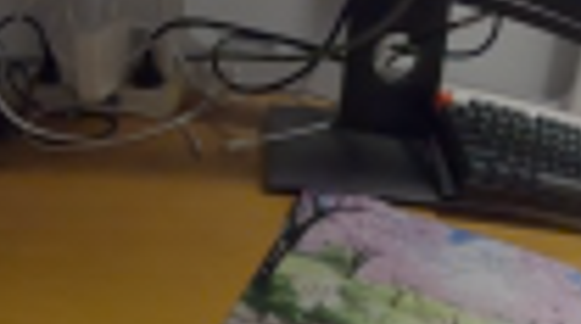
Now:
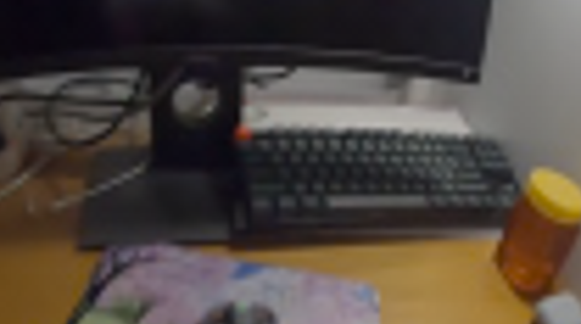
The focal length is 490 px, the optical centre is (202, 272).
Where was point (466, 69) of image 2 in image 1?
out of view
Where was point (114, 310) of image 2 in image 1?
[322, 256]
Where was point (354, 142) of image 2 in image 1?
[547, 128]
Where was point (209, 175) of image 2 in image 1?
[400, 142]
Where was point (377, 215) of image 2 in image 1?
[576, 200]
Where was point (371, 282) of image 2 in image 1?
[577, 267]
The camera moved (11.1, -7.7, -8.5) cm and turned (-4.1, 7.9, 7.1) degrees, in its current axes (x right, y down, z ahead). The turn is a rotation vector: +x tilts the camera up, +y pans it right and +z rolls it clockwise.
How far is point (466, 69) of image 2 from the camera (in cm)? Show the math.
In image 1: out of view, so can't triangulate
Estimated depth ≈ 39.8 cm
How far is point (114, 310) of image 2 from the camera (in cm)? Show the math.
In image 1: (322, 256)
Lens distortion: small
Corrected for the turn = (322, 256) rotated by (4.1, -7.9, -7.1) degrees = (248, 211)
Shift in x = 248 - 114 = 134 px
Pixels from centre = 248 - 202 = 46 px
Depth = (focal length × move right - pixels from centre × move ahead) / shift = (490 × 11.1 - 46 × (-8.5)) / 134 = (5439 - (-391)) / 134 = 5830 / 134 = 43.5 cm
